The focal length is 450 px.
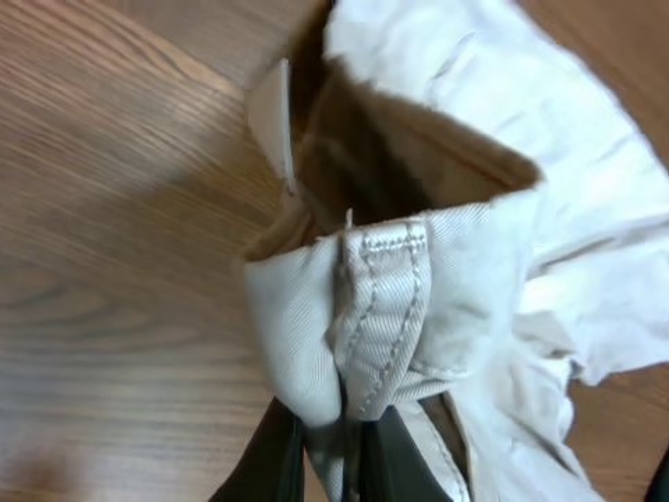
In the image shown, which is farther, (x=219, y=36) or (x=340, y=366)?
(x=219, y=36)

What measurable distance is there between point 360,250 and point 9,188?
262mm

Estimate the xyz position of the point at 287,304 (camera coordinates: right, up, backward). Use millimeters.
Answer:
(-8, -9, -74)

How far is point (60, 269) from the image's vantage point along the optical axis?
0.876ft

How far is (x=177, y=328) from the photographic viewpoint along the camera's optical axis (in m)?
0.299

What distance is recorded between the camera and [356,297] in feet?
0.247

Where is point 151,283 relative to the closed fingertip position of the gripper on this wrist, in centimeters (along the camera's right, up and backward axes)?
(-11.6, 1.3, -19.4)

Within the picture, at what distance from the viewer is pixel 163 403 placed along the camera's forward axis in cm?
30.0

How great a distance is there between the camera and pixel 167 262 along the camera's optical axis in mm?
292

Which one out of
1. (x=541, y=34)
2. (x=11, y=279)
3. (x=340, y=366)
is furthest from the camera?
(x=541, y=34)

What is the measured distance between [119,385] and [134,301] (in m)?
0.055

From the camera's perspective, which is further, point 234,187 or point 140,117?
point 234,187

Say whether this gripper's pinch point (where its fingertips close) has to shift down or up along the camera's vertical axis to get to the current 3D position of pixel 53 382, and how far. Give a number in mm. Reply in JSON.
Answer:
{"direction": "down", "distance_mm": 46}

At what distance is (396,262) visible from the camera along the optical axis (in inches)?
2.96

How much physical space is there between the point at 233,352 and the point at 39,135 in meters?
0.178

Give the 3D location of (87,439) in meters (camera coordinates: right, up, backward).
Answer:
(-0.156, -0.119, -0.282)

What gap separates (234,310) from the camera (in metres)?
0.313

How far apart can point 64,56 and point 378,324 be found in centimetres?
27.1

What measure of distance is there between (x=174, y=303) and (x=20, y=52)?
16.7cm

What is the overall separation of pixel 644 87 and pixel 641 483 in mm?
460

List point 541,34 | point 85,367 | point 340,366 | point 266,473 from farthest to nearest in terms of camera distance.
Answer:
1. point 541,34
2. point 85,367
3. point 340,366
4. point 266,473

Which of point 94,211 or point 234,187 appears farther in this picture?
point 234,187

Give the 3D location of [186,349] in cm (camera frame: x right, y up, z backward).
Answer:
(-9.9, -6.6, -30.2)

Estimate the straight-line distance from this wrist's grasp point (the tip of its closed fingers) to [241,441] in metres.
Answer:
0.260

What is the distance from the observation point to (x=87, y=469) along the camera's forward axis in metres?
0.284

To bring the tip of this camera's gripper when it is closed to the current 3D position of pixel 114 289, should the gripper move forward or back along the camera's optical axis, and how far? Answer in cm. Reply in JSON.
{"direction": "forward", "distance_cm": 18.5}

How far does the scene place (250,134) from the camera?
1.001 ft
